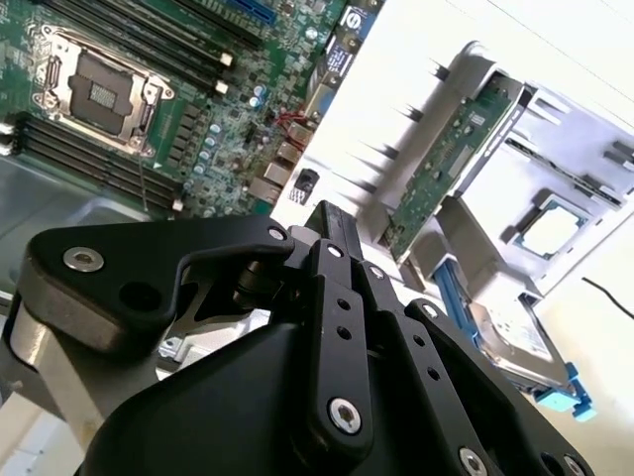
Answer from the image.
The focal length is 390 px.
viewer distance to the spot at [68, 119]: 32.8 centimeters
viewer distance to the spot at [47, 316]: 6.6 centimeters
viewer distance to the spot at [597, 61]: 32.3 centimeters
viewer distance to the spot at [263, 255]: 10.3 centimeters
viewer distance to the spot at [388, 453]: 6.6 centimeters
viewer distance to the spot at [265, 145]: 33.7 centimeters
